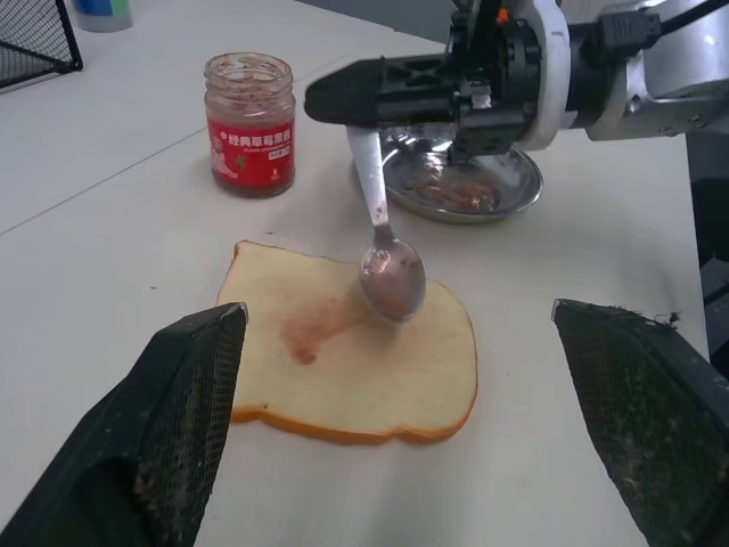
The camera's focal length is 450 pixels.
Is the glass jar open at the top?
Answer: Yes, it has no lid on
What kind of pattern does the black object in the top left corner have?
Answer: An open mesh pattern
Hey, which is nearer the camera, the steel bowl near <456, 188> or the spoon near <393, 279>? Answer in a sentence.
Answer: The spoon is nearer the lens.
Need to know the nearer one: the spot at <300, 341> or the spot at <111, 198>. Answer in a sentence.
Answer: The nearer one is the spot at <300, 341>.
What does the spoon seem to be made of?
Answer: Shiny metal
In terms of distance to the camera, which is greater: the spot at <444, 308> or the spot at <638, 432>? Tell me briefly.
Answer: The spot at <444, 308>, I'd say.
